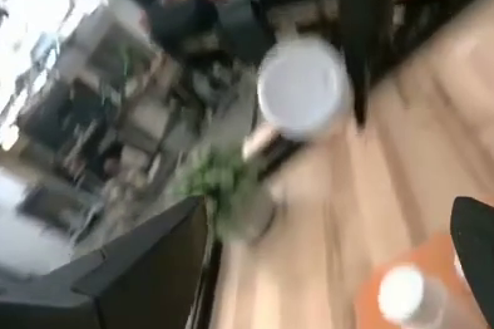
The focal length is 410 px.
Question: When pixel columns are numbered from the right, which object has the smaller column index, the bottle at (434, 317) or the potted plant?
Answer: the bottle

Question: In a top-to-bottom list of what's in the photo, would the bottle at (434, 317) be placed after the potted plant?
Answer: yes

Question: If the bottle at (434, 317) and the potted plant swapped places, which way would the potted plant have to move across the image, left or right?
Answer: right

Question: Someone says the potted plant is nearer to the camera than the bottle at (434, 317). Are they right?
Answer: no

